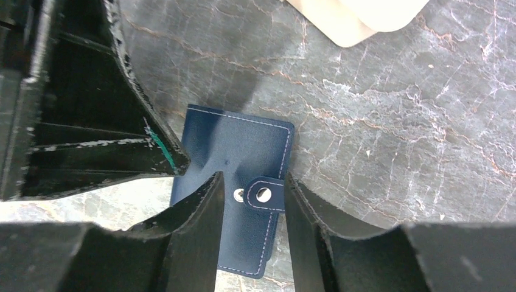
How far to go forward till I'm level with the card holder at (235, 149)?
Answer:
I'd say 2.9 centimeters.
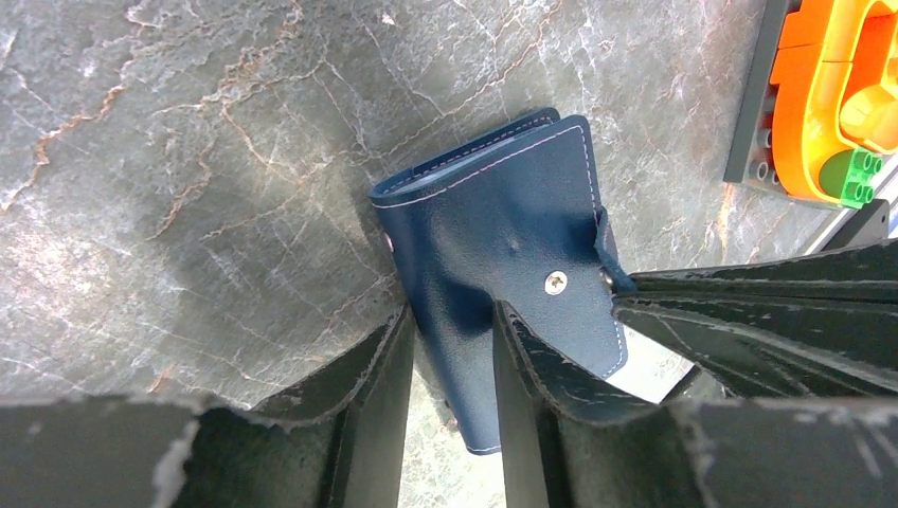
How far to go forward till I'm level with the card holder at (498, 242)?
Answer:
I'd say 1.3 centimeters.
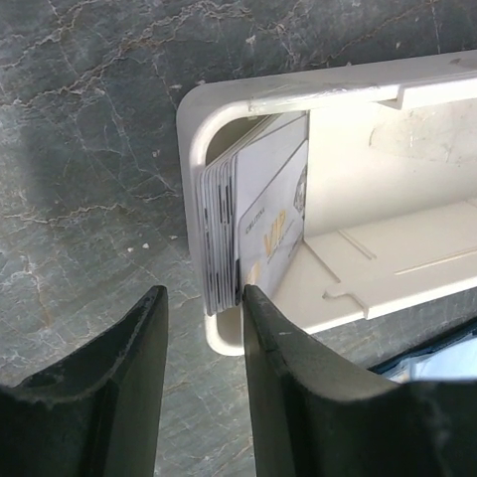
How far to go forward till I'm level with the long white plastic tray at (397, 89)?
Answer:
I'd say 4.2 centimeters.
